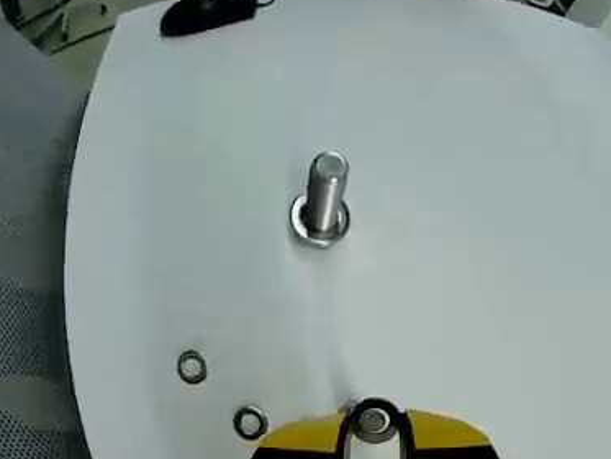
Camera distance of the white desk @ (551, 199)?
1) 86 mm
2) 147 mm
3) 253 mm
3
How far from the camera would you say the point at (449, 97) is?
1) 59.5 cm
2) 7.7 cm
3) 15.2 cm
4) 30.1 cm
4
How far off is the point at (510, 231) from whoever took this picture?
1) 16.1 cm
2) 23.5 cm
2
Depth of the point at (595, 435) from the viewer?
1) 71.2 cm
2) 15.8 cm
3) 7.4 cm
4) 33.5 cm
2
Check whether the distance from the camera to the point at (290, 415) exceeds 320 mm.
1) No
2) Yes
1
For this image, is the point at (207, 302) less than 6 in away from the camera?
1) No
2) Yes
1
